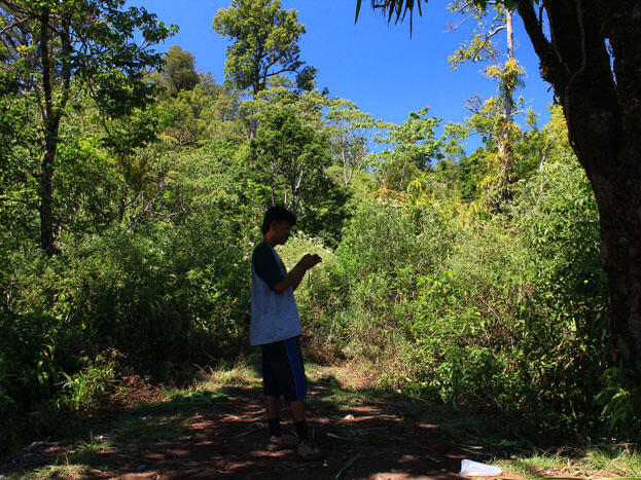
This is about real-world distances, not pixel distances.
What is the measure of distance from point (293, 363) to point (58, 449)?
2123mm

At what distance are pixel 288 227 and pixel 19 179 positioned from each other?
6.29 m

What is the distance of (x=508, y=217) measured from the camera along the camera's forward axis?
20.6 feet

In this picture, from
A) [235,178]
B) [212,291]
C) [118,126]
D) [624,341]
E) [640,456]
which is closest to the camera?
[640,456]

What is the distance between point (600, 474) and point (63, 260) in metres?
6.11

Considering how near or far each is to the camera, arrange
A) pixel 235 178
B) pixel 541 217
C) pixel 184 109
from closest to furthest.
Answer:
pixel 541 217, pixel 235 178, pixel 184 109

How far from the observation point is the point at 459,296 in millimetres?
5436

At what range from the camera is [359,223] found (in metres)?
8.77

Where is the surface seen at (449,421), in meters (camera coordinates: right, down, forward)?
(1.21, 1.71, 4.24)

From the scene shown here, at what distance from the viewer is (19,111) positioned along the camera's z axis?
7134mm

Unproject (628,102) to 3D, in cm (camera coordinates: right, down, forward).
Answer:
(179, -80, 258)

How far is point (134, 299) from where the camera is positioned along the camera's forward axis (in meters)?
5.98

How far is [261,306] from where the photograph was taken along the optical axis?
3287 millimetres

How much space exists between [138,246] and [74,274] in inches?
35.0

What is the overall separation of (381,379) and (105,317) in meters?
3.68

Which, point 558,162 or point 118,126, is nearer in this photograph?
point 558,162

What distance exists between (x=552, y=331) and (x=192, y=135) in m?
30.1

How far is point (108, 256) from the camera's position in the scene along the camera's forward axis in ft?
20.0

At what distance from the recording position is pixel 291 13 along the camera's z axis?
3472cm

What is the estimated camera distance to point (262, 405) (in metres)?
4.91

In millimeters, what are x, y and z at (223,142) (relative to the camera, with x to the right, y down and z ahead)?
(-5506, -5578, 26135)

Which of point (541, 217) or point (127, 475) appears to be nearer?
point (127, 475)
